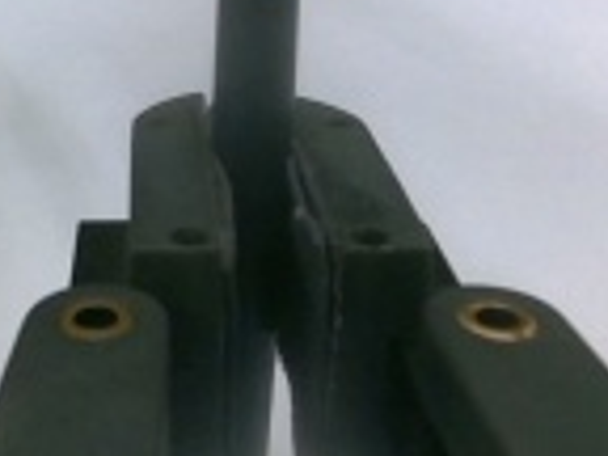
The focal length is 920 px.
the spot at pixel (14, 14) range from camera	419 mm
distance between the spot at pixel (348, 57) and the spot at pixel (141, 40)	92 mm
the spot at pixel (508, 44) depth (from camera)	370 mm
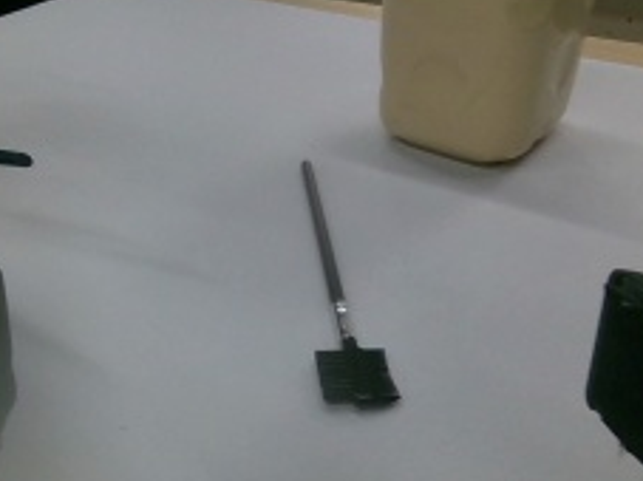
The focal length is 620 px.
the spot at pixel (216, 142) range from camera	356 mm
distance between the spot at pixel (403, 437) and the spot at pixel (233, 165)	187 mm
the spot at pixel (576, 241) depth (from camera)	275 mm
